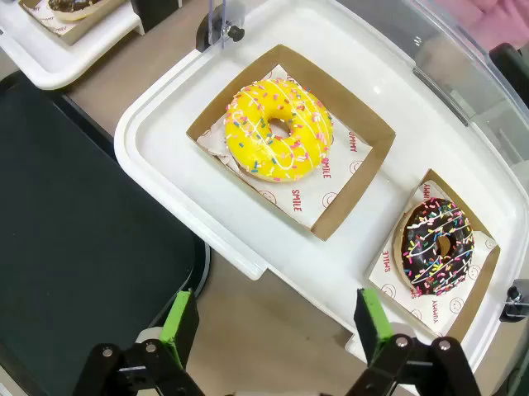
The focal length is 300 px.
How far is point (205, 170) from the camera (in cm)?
25.4
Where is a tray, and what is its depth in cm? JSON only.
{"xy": [154, 152], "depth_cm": 24.5}
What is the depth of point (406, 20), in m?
0.252
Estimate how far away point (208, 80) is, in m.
0.267
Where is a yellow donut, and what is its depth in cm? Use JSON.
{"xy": [274, 158], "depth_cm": 23.1}
